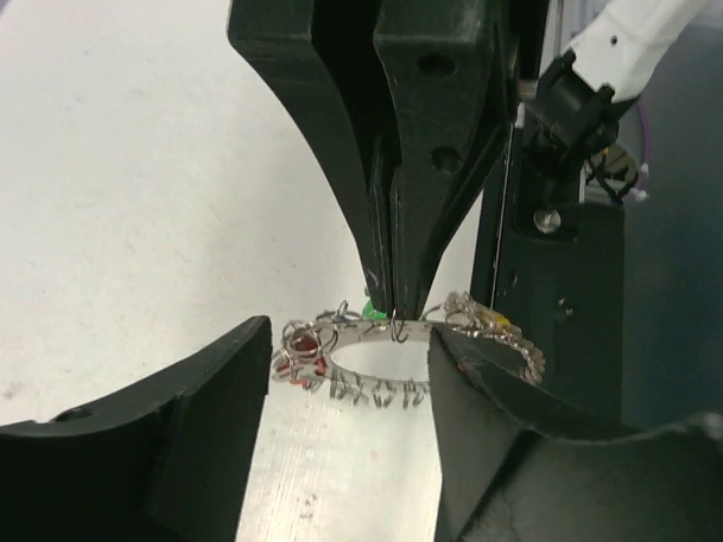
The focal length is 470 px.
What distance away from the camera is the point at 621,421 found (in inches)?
17.67

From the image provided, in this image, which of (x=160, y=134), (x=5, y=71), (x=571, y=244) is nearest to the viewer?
(x=571, y=244)

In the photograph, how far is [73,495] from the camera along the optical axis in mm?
55

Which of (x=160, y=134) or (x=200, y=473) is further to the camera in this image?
(x=160, y=134)

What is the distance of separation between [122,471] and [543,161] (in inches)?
21.38

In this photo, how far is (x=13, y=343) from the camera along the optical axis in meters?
0.49

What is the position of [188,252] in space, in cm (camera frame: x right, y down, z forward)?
(-19.3, -2.1, 52.1)

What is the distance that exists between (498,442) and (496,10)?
0.08m

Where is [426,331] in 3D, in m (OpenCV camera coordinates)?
(0.027, 0.025, 0.189)

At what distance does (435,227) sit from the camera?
141mm

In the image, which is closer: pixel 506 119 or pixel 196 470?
pixel 196 470

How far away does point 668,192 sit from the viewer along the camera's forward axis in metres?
0.54

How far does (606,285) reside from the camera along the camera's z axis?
0.50 meters

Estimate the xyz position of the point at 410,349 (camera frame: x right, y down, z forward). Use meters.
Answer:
(0.050, 0.080, 0.479)

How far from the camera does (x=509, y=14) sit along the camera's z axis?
11.8 centimetres

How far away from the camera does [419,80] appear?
3.92 inches

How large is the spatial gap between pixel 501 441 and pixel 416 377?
412mm

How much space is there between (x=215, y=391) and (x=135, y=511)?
3.2 centimetres

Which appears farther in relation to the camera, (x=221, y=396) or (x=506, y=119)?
(x=506, y=119)

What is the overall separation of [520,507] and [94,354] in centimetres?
51.9

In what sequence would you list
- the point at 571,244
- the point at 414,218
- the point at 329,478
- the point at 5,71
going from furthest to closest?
the point at 5,71, the point at 571,244, the point at 329,478, the point at 414,218

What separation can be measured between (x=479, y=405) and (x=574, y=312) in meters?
0.45

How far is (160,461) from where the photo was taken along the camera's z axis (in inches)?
2.85
